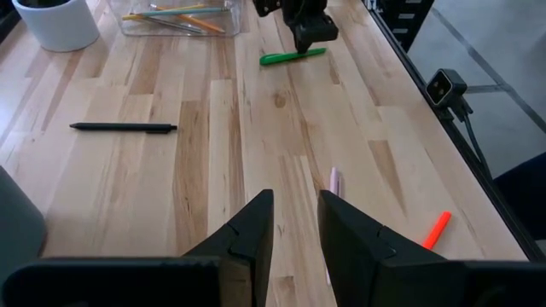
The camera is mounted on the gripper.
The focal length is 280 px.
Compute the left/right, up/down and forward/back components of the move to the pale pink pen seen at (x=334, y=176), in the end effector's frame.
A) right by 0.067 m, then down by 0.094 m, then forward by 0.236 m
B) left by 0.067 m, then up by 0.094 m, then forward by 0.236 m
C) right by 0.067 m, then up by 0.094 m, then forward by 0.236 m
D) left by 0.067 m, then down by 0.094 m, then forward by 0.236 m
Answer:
A) right by 0.067 m, then down by 0.094 m, then forward by 0.236 m
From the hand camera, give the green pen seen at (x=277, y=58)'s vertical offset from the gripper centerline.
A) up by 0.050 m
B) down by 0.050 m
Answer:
A) up by 0.050 m
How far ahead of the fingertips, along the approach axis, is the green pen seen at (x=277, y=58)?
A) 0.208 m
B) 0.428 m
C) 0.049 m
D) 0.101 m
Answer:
B) 0.428 m
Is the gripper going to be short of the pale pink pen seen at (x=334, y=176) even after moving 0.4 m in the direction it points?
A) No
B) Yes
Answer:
A) No
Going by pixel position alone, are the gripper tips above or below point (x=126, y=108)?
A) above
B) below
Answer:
B) below
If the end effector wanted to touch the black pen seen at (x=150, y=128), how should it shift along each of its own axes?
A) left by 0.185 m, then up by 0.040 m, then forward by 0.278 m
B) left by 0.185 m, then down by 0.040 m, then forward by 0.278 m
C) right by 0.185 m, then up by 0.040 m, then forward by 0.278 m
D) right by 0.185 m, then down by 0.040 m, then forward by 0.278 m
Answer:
B) left by 0.185 m, then down by 0.040 m, then forward by 0.278 m
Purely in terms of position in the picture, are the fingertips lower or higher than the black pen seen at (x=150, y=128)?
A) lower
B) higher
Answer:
A) lower
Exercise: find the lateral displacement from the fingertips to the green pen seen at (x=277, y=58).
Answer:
left by 0.007 m
